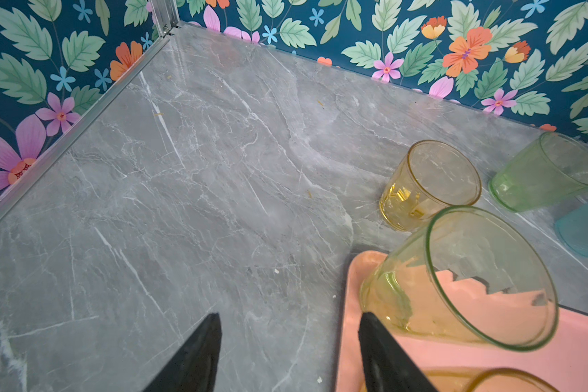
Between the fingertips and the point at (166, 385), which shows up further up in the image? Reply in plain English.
The fingertips are further up in the image.
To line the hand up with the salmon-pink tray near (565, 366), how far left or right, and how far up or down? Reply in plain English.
In the plane perpendicular to the gripper's axis, the tool must move to align with the salmon-pink tray near (565, 366) by 0.310 metres to the right and 0.192 metres down.
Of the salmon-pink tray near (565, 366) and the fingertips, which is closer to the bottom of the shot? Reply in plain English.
The salmon-pink tray near (565, 366) is closer to the bottom edge than the fingertips.
